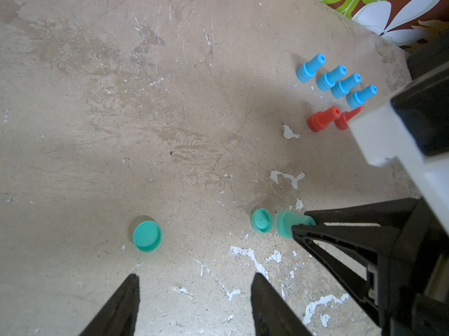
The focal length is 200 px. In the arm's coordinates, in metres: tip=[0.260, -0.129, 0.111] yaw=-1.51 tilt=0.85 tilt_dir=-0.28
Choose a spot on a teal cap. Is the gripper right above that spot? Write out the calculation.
Teal cap: pixel (148, 233)
Spot straight below the gripper: (158, 264)
Offset right in the image ≈ -0.012 m
Offset up in the image ≈ 0.026 m
Image right, in the arm's axes = (cos(yaw), sin(yaw)) = (cos(-1.51), sin(-1.51)) = (0.061, -0.998)
Image up, in the arm's axes = (-sin(yaw), cos(yaw)) = (0.998, 0.061)
Move = offset right × image right + offset up × image up = -0.012 × (0.061, -0.998) + 0.026 × (0.998, 0.061) = (0.025, 0.014) m
Target = tip + move = (0.260, -0.129) + (0.025, 0.014) = (0.285, -0.115) m
Distance to move = √(0.025² + 0.014²) = 0.029 m
Lined up (within 0.02 m)? 0.029 ≥ 0.02, so no
